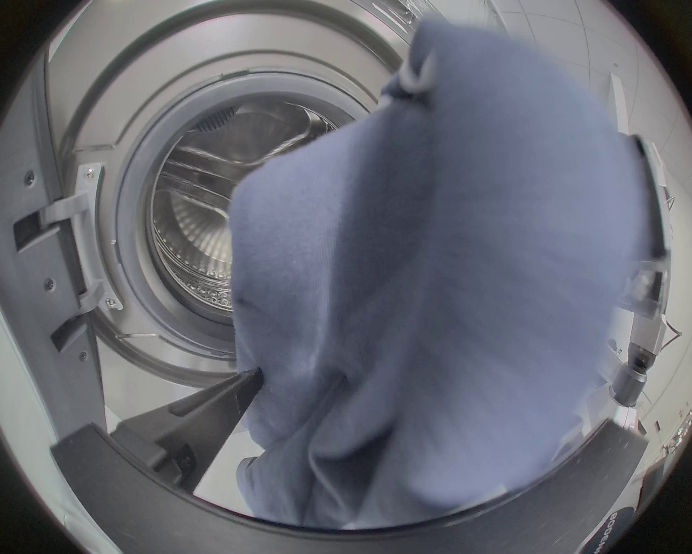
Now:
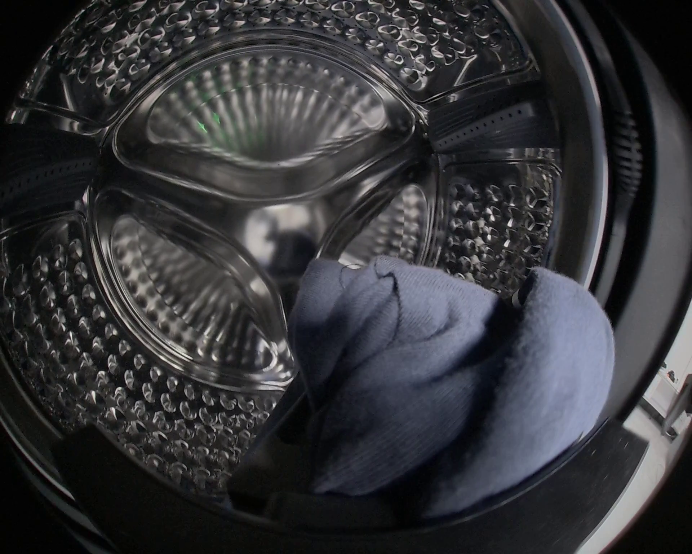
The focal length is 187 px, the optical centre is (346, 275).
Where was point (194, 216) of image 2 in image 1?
[211, 188]
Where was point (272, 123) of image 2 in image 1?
[246, 141]
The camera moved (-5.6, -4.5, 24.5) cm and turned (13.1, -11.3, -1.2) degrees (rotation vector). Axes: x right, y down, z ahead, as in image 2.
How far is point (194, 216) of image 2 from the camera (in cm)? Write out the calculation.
Match in image 1: (211, 188)
Lens distortion: too large to triangulate
Depth by eye ≈ 14.9 cm
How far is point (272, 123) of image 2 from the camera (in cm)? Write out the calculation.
Match in image 1: (246, 141)
Lens distortion: too large to triangulate
Depth by eye ≈ 15.0 cm
